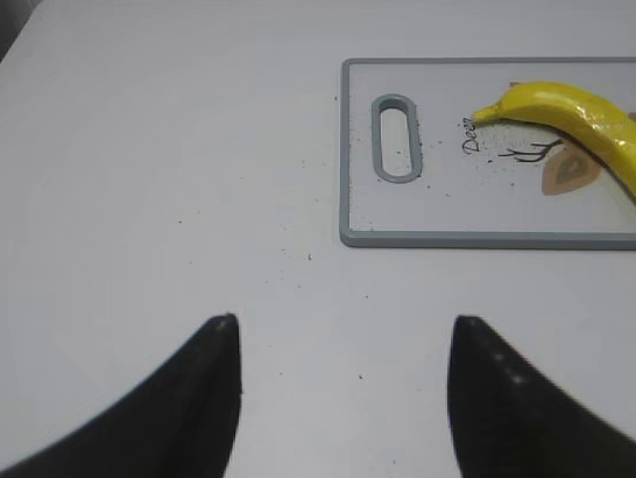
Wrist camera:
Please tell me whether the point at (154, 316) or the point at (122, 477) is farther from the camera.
the point at (154, 316)

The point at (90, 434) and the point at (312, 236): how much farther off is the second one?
about 0.351 m

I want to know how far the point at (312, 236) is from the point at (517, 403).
about 0.349 m

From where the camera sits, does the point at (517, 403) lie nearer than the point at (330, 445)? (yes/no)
yes

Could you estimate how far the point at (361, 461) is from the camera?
about 0.333 m

